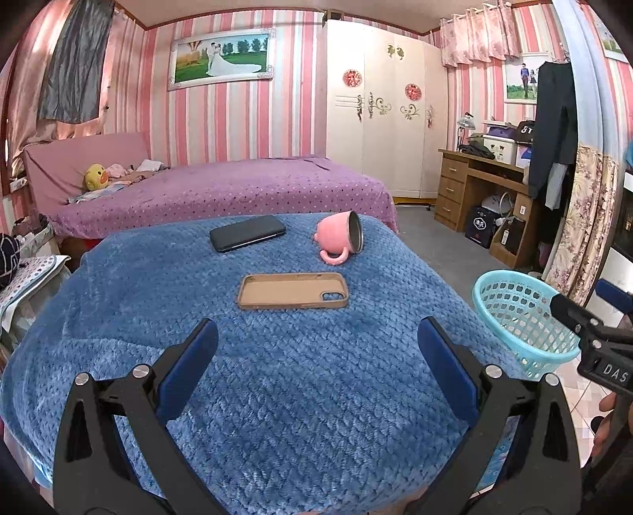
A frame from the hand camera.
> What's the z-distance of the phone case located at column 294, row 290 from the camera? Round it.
Around 35 cm.
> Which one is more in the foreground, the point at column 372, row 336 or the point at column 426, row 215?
The point at column 372, row 336 is closest.
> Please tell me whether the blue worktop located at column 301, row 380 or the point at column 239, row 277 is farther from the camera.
Farther: the point at column 239, row 277
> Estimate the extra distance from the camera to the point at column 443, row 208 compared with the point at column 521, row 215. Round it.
About 92 cm.
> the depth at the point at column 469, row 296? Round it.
Its depth is about 116 cm.
